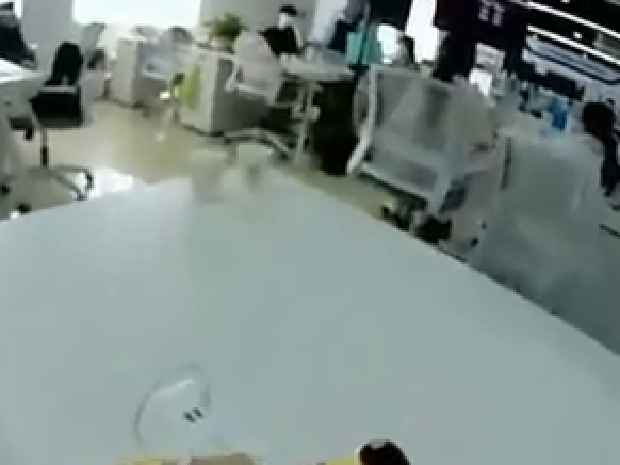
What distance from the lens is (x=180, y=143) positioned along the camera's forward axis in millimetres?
3581

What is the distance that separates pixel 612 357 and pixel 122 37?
4771 millimetres

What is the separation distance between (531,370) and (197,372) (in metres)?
0.47

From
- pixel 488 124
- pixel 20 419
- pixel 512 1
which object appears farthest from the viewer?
pixel 512 1

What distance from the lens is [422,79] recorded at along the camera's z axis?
6.030 feet

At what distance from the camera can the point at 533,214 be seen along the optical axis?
80.7cm

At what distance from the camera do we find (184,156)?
3332 mm

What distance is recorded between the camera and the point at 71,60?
6.651 feet

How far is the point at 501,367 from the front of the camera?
1.878 feet

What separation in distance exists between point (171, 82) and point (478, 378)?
416.6 centimetres

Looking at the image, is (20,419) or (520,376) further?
(520,376)

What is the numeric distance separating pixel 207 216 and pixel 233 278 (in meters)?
0.20

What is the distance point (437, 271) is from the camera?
30.74 inches

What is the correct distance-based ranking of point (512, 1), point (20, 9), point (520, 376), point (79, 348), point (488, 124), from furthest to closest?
point (20, 9), point (512, 1), point (488, 124), point (520, 376), point (79, 348)

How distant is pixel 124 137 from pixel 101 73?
4.425 ft

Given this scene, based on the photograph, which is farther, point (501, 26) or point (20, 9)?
point (20, 9)

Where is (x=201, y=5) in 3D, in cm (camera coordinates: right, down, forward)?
(-124.9, -283.2, 496.9)

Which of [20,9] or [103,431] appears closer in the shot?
[103,431]

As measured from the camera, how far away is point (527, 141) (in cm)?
164.4

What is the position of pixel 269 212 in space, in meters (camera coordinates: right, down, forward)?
(-0.076, -0.038, 0.852)

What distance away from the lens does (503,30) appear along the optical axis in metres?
2.32

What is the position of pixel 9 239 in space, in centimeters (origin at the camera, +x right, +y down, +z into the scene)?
(-45.1, 0.6, 57.4)

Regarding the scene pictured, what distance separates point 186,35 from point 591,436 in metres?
4.38
